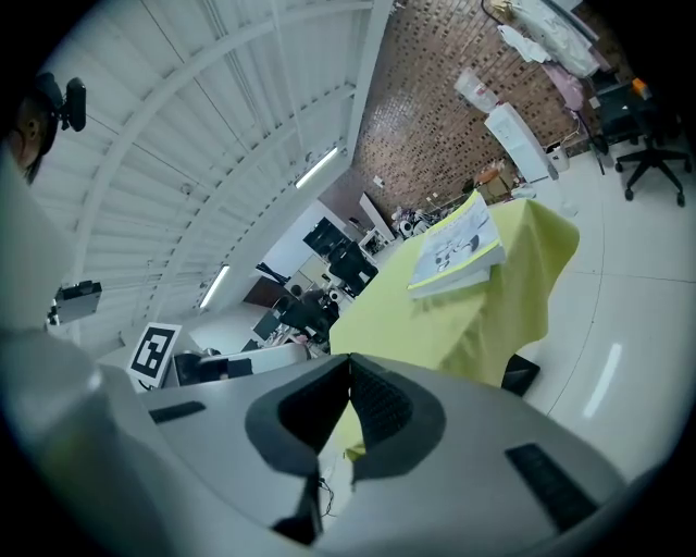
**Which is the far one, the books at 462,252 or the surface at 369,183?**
The surface at 369,183 is more distant.

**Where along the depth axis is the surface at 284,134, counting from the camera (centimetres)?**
Roughly 188.3 cm from the viewpoint.

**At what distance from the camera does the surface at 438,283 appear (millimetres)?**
Roughly 297 mm.

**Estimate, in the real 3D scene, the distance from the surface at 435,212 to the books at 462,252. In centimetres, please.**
Close to 353.2 cm.

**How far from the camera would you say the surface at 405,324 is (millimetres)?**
About 357 mm from the camera.

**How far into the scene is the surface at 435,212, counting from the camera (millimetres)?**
About 3127 mm.

